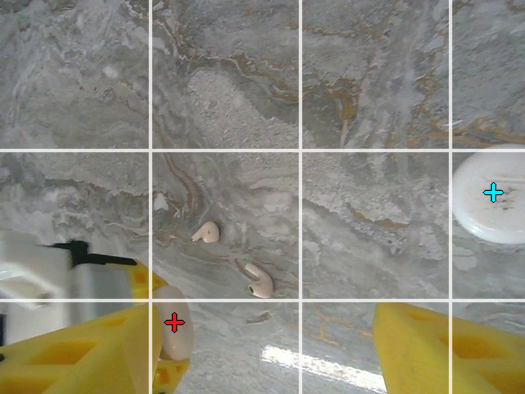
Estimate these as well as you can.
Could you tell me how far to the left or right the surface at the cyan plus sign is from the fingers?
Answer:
Right 11.1 cm.
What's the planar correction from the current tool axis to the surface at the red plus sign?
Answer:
Left 6.2 cm, down 10.0 cm.
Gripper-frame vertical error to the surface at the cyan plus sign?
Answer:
Up 0.8 cm.
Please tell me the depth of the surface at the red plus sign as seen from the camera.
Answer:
22.0 cm.
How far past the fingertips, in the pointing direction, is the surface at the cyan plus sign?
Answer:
7.0 cm.
